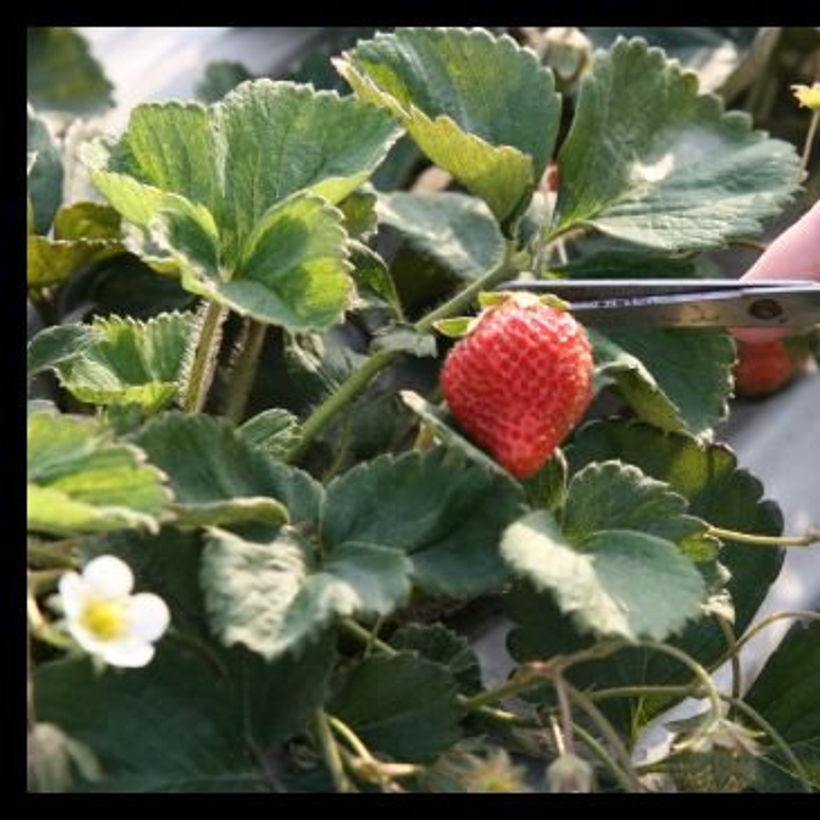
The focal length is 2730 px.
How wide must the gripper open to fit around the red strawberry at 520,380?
3.6 cm

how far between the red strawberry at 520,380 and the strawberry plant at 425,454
2.5 cm

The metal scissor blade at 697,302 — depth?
63.5 cm

